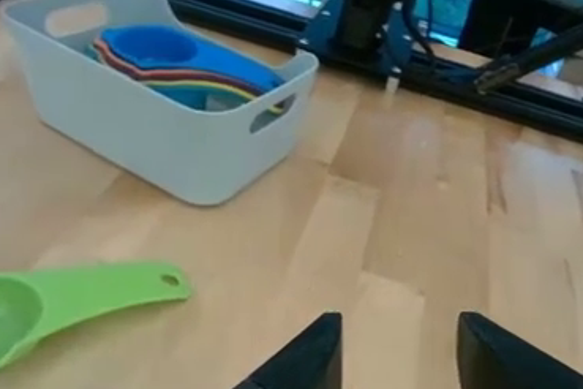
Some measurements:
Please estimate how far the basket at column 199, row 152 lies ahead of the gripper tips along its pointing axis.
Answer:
Along where the gripper points, the separation between its tips and the basket at column 199, row 152 is 0.231 meters.
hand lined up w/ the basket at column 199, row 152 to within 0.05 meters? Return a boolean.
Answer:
False
